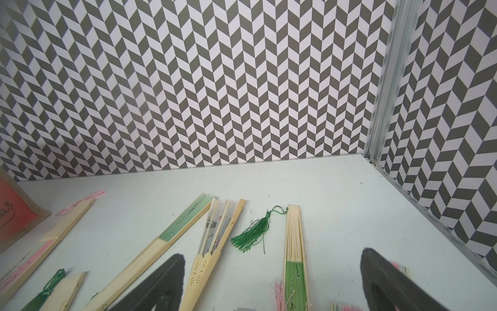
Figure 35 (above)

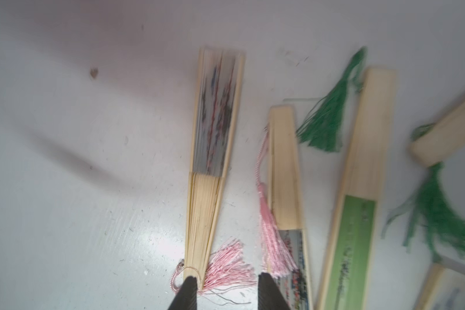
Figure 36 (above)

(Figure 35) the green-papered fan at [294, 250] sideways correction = right by 0.057 meters
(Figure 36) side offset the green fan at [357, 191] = right by 0.128 meters
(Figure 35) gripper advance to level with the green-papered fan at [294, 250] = 0.114 meters
